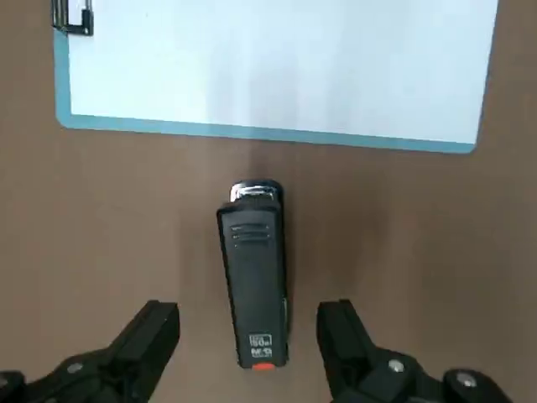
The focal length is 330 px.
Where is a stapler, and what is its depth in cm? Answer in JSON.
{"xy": [253, 273], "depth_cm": 17.6}
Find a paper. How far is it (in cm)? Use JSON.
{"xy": [278, 68], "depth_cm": 23.1}
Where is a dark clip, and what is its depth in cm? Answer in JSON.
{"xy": [71, 16], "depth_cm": 22.1}
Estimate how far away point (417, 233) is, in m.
0.251
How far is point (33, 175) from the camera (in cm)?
24.3
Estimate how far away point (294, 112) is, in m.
0.235
